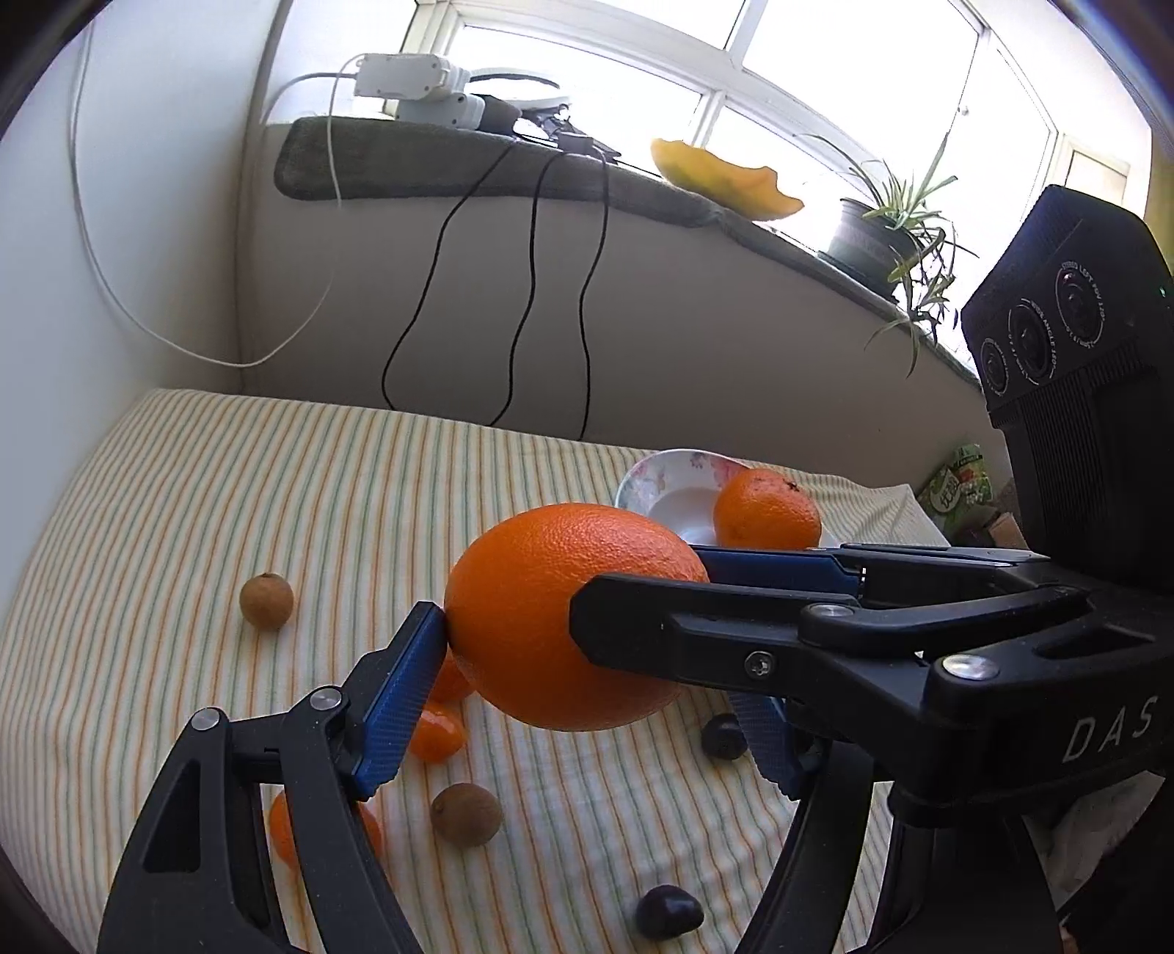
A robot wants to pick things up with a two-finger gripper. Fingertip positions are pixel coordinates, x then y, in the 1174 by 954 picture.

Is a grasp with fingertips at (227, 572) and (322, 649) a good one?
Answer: Yes

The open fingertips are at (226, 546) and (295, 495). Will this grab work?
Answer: No

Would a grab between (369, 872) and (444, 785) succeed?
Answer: No

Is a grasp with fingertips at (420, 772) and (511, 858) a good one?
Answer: Yes

